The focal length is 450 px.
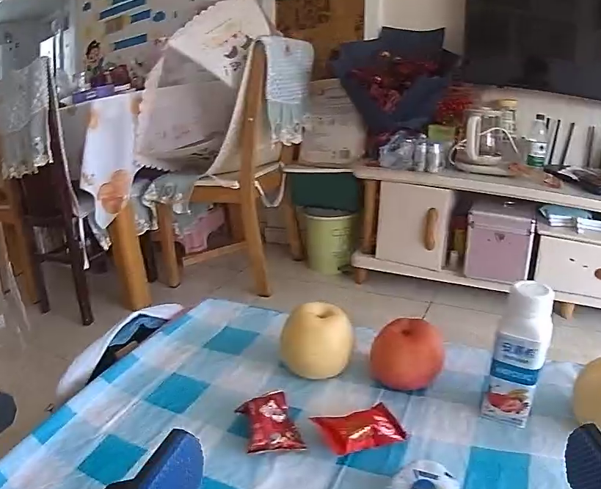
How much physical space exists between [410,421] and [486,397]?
76 mm

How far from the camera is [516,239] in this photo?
4.268 feet

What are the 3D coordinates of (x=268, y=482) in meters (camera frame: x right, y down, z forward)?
(-0.033, 0.194, 0.338)

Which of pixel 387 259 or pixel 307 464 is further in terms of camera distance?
pixel 387 259

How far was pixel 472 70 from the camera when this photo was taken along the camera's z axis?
57.82 inches

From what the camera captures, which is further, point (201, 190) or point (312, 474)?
point (201, 190)

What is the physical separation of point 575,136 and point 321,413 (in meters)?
1.507

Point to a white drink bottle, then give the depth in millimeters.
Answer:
(522, 355), 344 millimeters

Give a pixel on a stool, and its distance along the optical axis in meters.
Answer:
(120, 335), 0.550 meters

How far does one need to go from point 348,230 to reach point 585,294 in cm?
88.8

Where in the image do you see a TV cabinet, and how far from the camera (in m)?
(590,254), 1.209 m

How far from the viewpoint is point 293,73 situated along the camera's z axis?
1.501 meters

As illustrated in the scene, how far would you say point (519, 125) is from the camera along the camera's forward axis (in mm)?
1483

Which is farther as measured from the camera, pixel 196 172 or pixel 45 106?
pixel 196 172

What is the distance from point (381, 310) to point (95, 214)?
1.036m

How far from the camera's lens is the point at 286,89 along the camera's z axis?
57.77 inches

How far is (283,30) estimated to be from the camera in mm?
1811

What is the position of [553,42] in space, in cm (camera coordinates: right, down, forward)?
(83.5, -74.8, 129.4)

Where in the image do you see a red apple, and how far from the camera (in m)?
[405, 355], 0.417 m

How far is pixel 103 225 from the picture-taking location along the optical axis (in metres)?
1.472

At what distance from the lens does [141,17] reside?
7.211 feet
